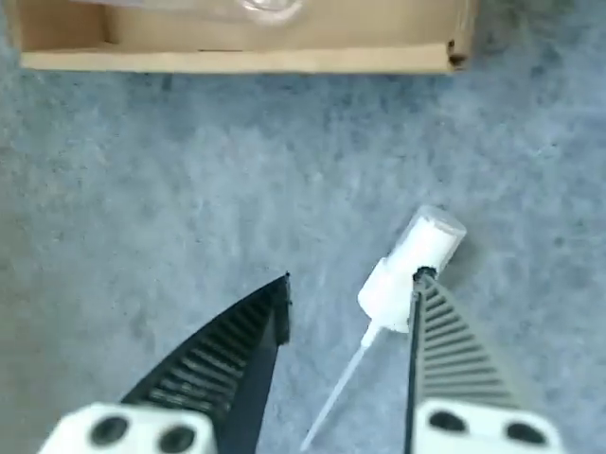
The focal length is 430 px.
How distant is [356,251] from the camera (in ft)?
0.551

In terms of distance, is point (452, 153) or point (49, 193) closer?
point (452, 153)

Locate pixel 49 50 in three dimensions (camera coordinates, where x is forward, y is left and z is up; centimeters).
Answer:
(15.6, 9.2, 6.4)

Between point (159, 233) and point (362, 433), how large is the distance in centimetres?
13.4

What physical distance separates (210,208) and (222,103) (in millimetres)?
46

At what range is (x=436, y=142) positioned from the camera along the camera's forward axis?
14.3 centimetres

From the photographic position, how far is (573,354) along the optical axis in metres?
0.147

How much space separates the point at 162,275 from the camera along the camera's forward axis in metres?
0.216

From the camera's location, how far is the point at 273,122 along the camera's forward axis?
165mm

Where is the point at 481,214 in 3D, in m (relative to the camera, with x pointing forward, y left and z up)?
(0.144, -0.060, 0.004)

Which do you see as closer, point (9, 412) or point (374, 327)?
point (374, 327)

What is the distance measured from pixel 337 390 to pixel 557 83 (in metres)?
0.147

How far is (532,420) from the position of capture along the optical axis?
7.3 cm

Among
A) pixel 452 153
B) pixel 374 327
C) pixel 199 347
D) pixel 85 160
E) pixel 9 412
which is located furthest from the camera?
pixel 9 412

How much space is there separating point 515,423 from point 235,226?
13.7 cm

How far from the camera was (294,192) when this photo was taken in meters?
0.171

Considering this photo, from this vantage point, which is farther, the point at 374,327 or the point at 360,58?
the point at 374,327

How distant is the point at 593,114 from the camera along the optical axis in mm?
123

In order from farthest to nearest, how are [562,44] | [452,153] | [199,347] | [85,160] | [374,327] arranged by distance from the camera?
[85,160] > [374,327] > [452,153] > [562,44] > [199,347]

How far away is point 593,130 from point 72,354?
29.4 cm

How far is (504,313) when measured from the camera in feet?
0.499

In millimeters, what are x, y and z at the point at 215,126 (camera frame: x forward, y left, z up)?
(176, 36, 42)

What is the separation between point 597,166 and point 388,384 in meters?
0.113
